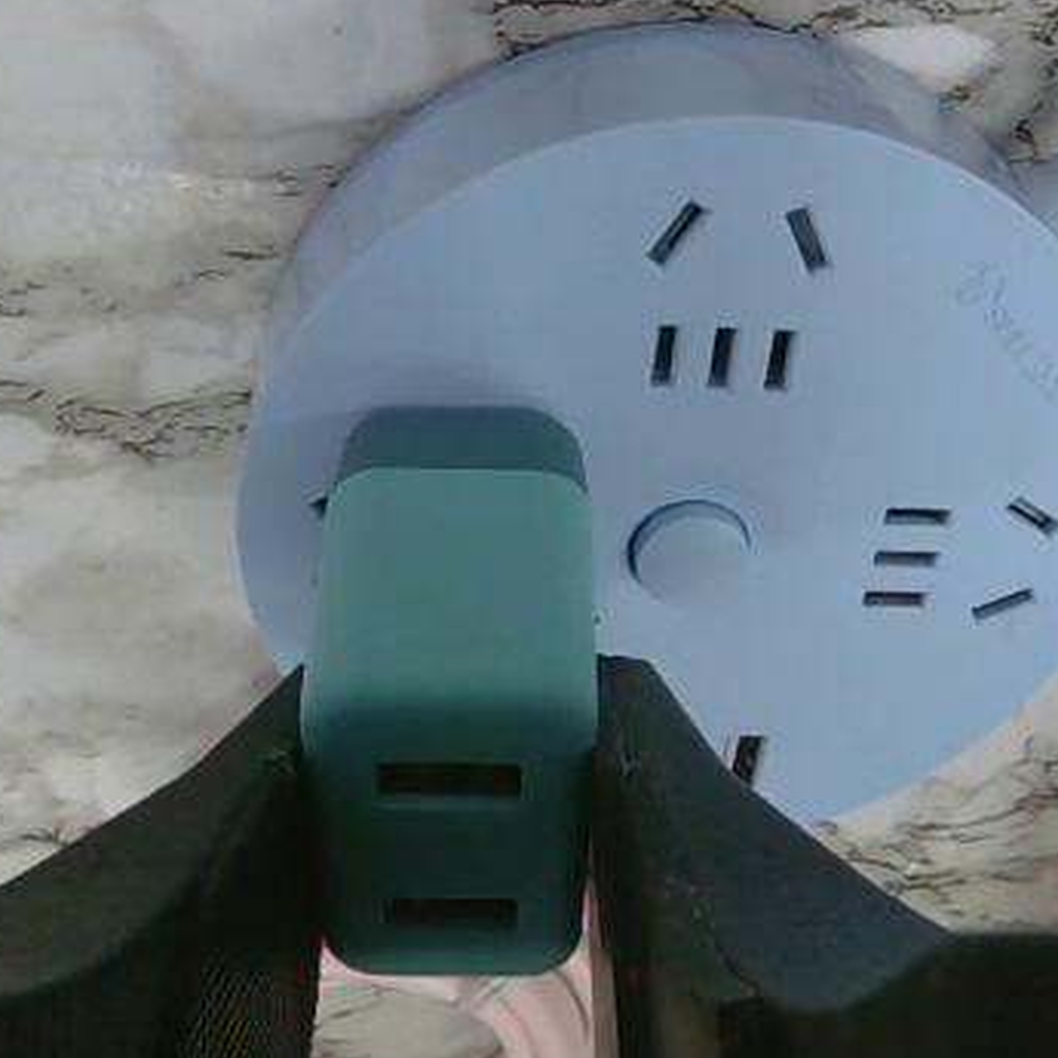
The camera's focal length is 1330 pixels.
1. From the camera's view, which of left or right makes the statement 'the round blue power socket lies to the ___ of the dark teal plug adapter' true?
Right
2. If one sentence says the round blue power socket is not left of centre and another says the round blue power socket is not right of centre, which sentence is correct, the first or the second?
The first
3. Measuring distance in pixels from the image's bottom edge, which of the dark teal plug adapter or the round blue power socket is closer?
The dark teal plug adapter
4. If y coordinates were measured upward from the bottom edge of the photo, which of the round blue power socket or the dark teal plug adapter would have the larger y?
The round blue power socket
